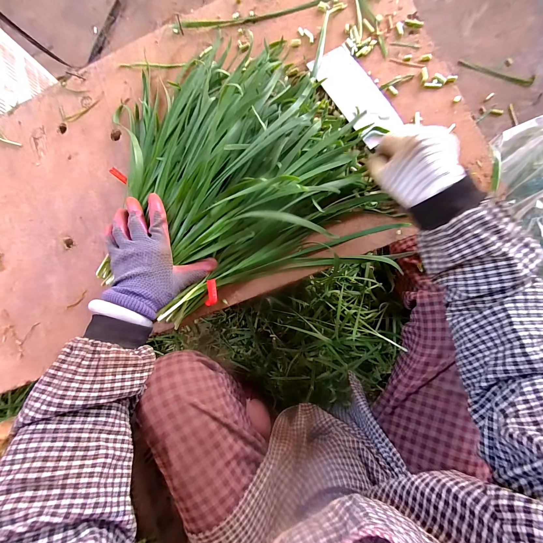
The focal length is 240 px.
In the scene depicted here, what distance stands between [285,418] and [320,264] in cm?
33.0

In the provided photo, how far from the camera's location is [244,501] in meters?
0.31

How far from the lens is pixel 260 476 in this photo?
0.34 meters

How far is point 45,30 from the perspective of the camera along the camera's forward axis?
88.6 cm

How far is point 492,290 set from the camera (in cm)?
25.5

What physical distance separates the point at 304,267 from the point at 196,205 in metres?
0.18

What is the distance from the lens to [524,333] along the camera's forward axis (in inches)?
9.12

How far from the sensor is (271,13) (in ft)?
1.38

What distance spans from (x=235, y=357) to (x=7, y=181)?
65.3cm

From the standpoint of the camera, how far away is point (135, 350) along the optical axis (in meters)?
0.28

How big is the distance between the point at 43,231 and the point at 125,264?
0.815 ft

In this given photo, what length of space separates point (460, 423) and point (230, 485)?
327 mm

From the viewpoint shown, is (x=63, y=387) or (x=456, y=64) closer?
(x=63, y=387)

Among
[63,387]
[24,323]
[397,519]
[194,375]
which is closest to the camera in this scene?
[397,519]

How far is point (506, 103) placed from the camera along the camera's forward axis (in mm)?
732

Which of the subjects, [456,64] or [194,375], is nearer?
[194,375]

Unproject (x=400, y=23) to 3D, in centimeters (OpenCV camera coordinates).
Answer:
(20.7, -39.8, 39.0)

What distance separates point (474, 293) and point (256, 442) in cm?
34.0

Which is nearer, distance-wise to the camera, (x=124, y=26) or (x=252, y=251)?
(x=252, y=251)

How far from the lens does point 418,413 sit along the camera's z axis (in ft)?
1.25

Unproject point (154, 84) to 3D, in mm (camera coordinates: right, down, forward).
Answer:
(-202, -324, 422)

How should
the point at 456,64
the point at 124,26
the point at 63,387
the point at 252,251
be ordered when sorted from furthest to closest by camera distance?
1. the point at 124,26
2. the point at 456,64
3. the point at 252,251
4. the point at 63,387

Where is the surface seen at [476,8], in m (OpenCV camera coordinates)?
(0.646, -0.825, 0.765)
